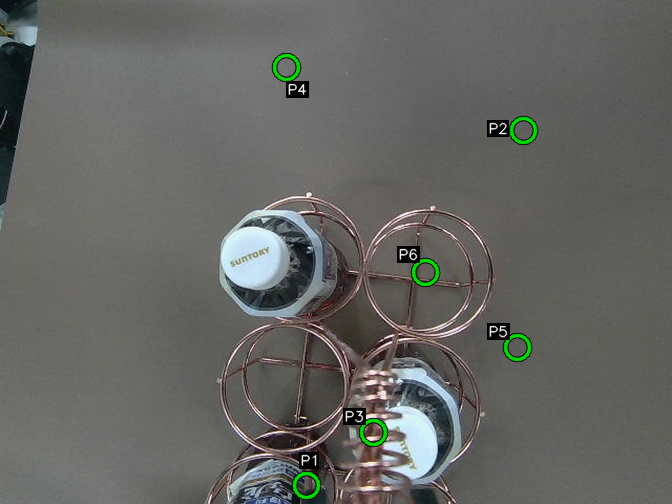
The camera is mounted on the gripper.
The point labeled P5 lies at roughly 43 cm from the camera.
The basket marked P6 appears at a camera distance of 44 cm.
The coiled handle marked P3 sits 23 cm from the camera.
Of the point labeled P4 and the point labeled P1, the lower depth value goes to the point labeled P1.
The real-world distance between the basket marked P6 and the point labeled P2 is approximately 16 cm.
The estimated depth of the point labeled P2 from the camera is 44 cm.
